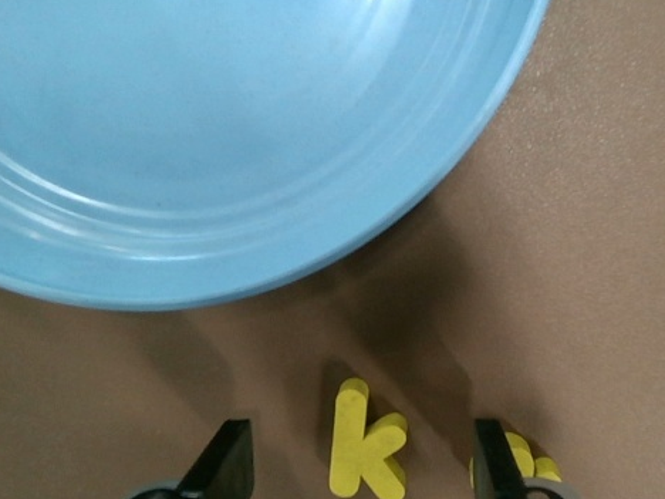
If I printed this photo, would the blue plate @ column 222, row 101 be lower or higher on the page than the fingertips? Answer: higher
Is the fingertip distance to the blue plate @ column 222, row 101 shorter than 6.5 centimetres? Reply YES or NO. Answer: NO
